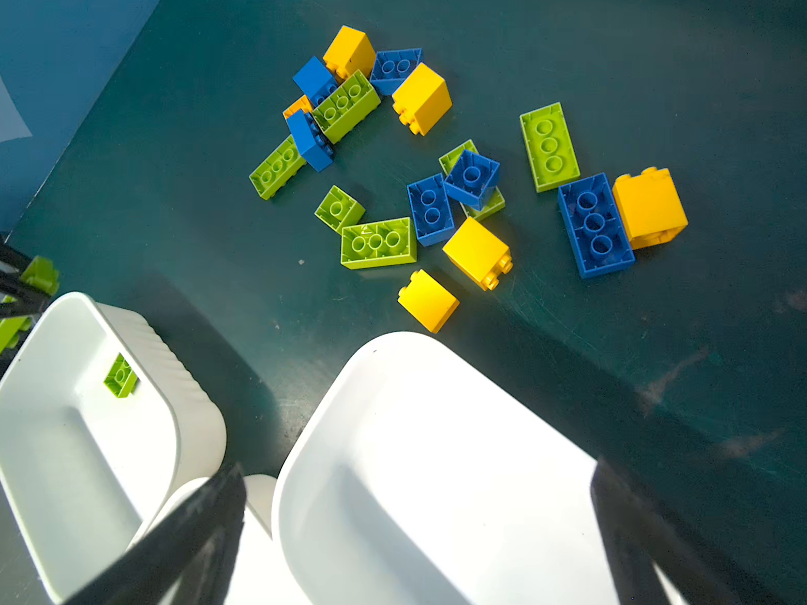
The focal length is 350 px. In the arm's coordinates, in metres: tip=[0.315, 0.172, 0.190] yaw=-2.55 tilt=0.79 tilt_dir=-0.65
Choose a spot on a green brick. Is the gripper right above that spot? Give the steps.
Green brick: at (544, 125)
Going straight down, the gripper lands at: (482, 421)
Offset right in the image ~ 0.065 m
Offset up in the image ~ 0.214 m
Image right, in the arm's axes = (cos(yaw), sin(yaw)) = (cos(-2.55), sin(-2.55)) = (-0.830, -0.558)
Image up, in the arm's axes = (-sin(yaw), cos(yaw)) = (0.558, -0.830)
Move = offset right * image right + offset up * image up = 0.065 * (-0.830, -0.558) + 0.214 * (0.558, -0.830) = (0.065, -0.214) m
Target = tip + move = (0.315, 0.172) + (0.065, -0.214) = (0.380, -0.042) m
Length of the move = sqrt(0.065**2 + (-0.214)**2) = 0.224 m
Lined up (within 0.02 m)? 0.224 >= 0.02, so no
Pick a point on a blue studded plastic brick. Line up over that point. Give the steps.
Blue studded plastic brick: at (427, 192)
Going straight down, the gripper lands at: (482, 421)
Offset right in the image ~ -0.033 m
Offset up in the image ~ 0.170 m
Image right, in the arm's axes = (cos(yaw), sin(yaw)) = (cos(-2.55), sin(-2.55)) = (-0.830, -0.558)
Image up, in the arm's axes = (-sin(yaw), cos(yaw)) = (0.558, -0.830)
Move = offset right * image right + offset up * image up = -0.033 * (-0.830, -0.558) + 0.170 * (0.558, -0.830) = (0.122, -0.123) m
Target = tip + move = (0.315, 0.172) + (0.122, -0.123) = (0.437, 0.049) m
Length of the move = sqrt(0.122**2 + (-0.123)**2) = 0.173 m
Already lined up (within 0.02 m)? 0.173 >= 0.02, so no
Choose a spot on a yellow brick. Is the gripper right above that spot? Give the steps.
Yellow brick: at (647, 200)
Going straight down, the gripper lands at: (482, 421)
Offset right in the image ~ 0.118 m
Offset up in the image ~ 0.131 m
Image right, in the arm's axes = (cos(yaw), sin(yaw)) = (cos(-2.55), sin(-2.55)) = (-0.830, -0.558)
Image up, in the arm's axes = (-sin(yaw), cos(yaw)) = (0.558, -0.830)
Move = offset right * image right + offset up * image up = 0.118 * (-0.830, -0.558) + 0.131 * (0.558, -0.830) = (-0.025, -0.175) m
Target = tip + move = (0.315, 0.172) + (-0.025, -0.175) = (0.290, -0.003) m
Length of the move = sqrt((-0.025)**2 + (-0.175)**2) = 0.177 m
Lined up (within 0.02 m)? 0.177 >= 0.02, so no
